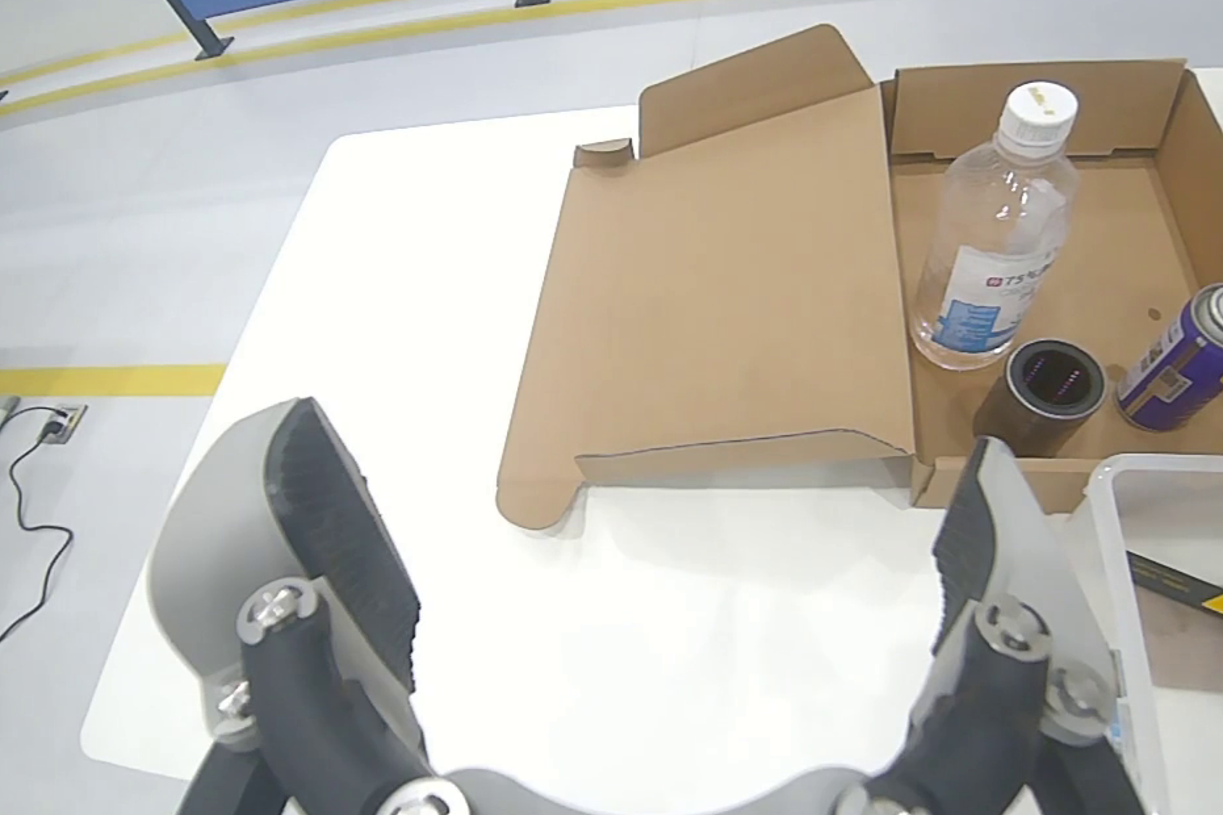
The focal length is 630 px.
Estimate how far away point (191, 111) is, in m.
2.345
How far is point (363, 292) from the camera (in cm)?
55.1
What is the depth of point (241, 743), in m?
0.079
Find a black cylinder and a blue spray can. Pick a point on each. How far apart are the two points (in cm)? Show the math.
Black cylinder: at (1050, 389), depth ≈ 34.3 cm
Blue spray can: at (1196, 349), depth ≈ 31.2 cm
Difference in the image plane ≈ 6.3 cm
Depth difference = 34.3 − 31.2 = 3.1 cm
Straight-line distance = √(difference in the image plane² + depth difference²) = √(6.3² + 3.1²) = 7.0 cm
